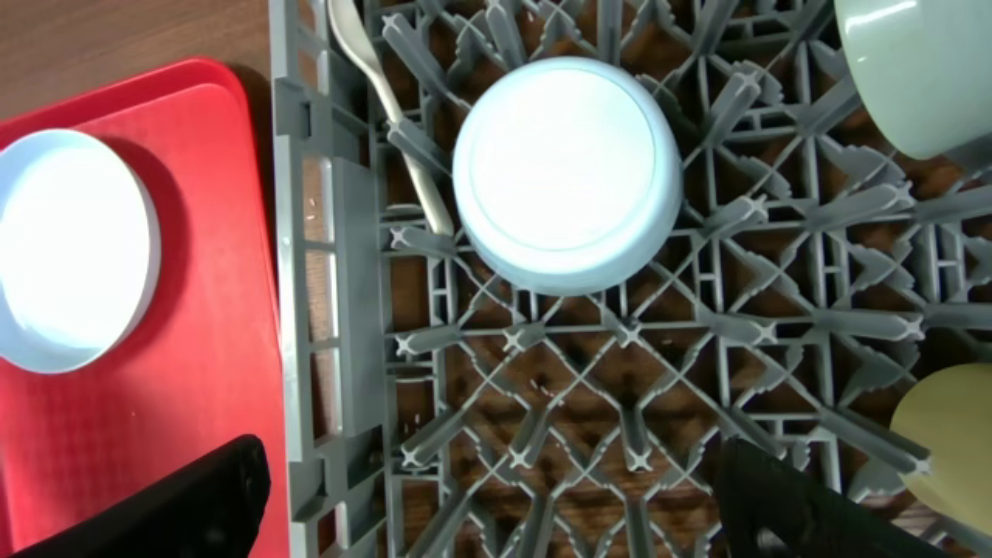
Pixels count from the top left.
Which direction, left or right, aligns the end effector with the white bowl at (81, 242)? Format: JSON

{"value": "left"}

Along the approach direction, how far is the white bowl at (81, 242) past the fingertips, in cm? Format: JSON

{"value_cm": 29.1}

